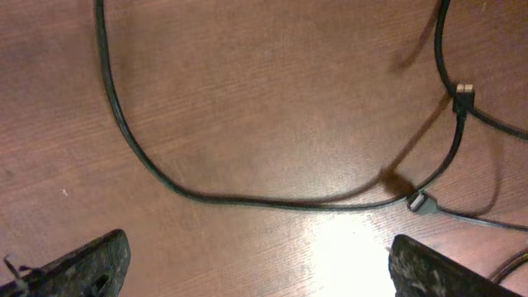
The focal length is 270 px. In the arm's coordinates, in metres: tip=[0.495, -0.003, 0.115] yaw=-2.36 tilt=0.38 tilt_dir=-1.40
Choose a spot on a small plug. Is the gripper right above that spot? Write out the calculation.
Small plug: pixel (419, 200)
Going straight down, the gripper lands at: (228, 174)
Error right in the picture ≈ 0.178 m
Error up in the picture ≈ -0.031 m
Picture right, in the arm's axes = (cos(yaw), sin(yaw)) = (cos(-2.36), sin(-2.36)) = (-0.710, -0.704)
Picture up, in the arm's axes = (-sin(yaw), cos(yaw)) = (0.704, -0.710)
Move = error right × picture right + error up × picture up = 0.178 × (-0.710, -0.704) + (-0.031) × (0.704, -0.710) = (-0.148, -0.103) m
Goal = tip + move = (0.495, -0.003) + (-0.148, -0.103) = (0.347, -0.106) m
Length of the move = √((-0.148)² + (-0.103)²) = 0.180 m
Lined up (within 0.02 m)? 0.180 ≥ 0.02, so no
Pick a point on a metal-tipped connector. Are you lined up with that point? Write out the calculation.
Metal-tipped connector: pixel (464, 89)
Going straight down, the gripper lands at: (228, 174)
Error right in the picture ≈ 0.218 m
Error up in the picture ≈ 0.072 m
Picture right, in the arm's axes = (cos(yaw), sin(yaw)) = (cos(-2.36), sin(-2.36)) = (-0.710, -0.704)
Picture up, in the arm's axes = (-sin(yaw), cos(yaw)) = (0.704, -0.710)
Move = error right × picture right + error up × picture up = 0.218 × (-0.710, -0.704) + 0.072 × (0.704, -0.710) = (-0.104, -0.205) m
Goal = tip + move = (0.495, -0.003) + (-0.104, -0.205) = (0.391, -0.208) m
Length of the move = √((-0.104)² + (-0.205)²) = 0.230 m
Lined up (within 0.02 m)? 0.230 ≥ 0.02, so no
